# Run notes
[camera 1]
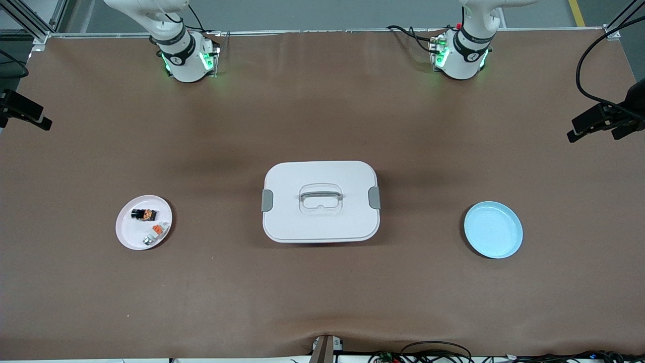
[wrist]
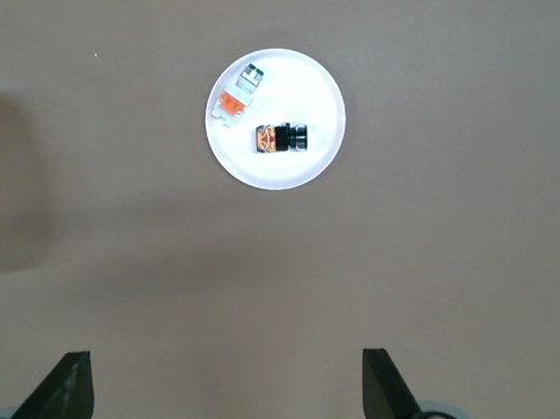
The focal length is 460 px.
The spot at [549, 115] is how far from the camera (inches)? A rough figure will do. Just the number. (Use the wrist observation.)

24

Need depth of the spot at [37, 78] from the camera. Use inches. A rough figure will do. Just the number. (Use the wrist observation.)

24

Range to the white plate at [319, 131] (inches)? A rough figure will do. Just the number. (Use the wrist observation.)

24

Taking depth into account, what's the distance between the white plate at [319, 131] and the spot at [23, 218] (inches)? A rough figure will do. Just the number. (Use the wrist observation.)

17

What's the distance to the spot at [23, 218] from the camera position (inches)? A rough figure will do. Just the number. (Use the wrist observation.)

25

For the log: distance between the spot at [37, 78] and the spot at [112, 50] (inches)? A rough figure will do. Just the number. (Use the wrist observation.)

4

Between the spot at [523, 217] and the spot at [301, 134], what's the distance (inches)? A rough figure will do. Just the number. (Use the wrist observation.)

13

